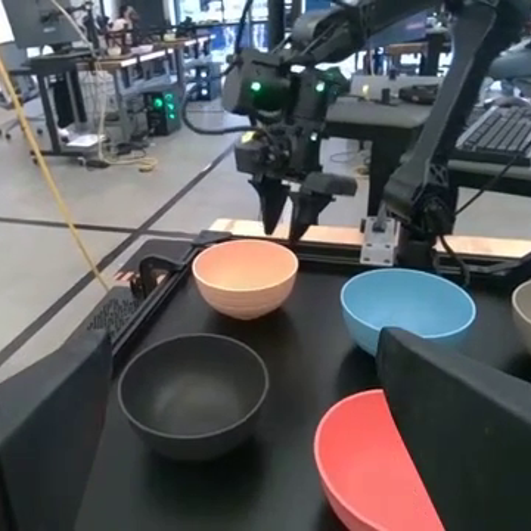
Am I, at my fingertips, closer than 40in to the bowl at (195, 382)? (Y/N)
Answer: Y
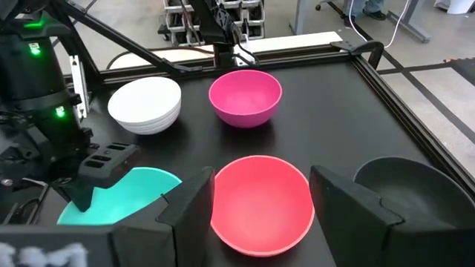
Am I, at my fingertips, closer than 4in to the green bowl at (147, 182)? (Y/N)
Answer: N
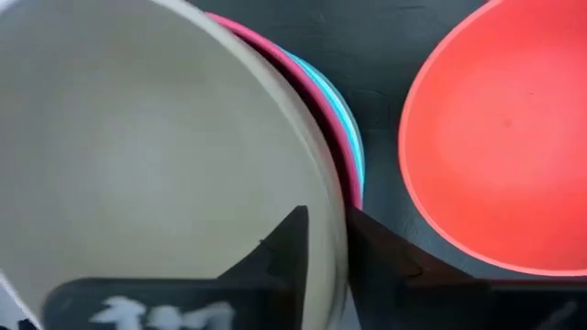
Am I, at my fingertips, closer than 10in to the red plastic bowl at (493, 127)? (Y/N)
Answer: Y
